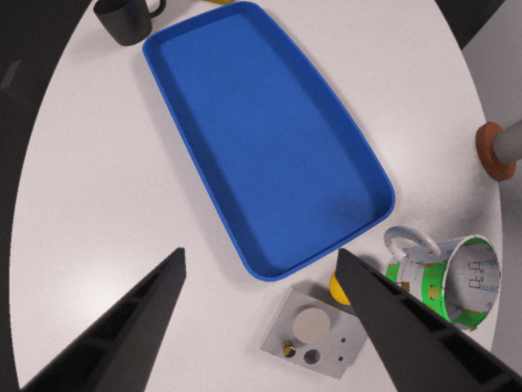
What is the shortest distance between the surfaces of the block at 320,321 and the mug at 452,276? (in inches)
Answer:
1.4
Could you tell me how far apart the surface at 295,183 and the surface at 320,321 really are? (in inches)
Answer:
5.3
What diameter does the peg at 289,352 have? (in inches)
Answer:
0.4
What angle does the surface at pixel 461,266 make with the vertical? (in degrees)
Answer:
3
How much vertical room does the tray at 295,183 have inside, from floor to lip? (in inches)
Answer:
0.8
